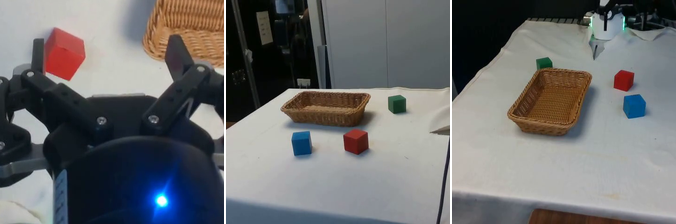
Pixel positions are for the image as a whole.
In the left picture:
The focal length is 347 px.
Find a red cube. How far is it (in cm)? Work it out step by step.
Position in the image: (64, 54)
Edges: (53, 74), (72, 35)
Size in the image = sqrt((72 - 53)^2 + (74 - 35)^2) = 43 px
Physical size: about 6.6 cm
Distance from the camera = focal length * physical size / size in the image = 347 * 6.6 / 43 = 53.3 cm
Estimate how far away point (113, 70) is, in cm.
57.6
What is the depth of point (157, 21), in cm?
45.0
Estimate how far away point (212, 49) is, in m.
0.503
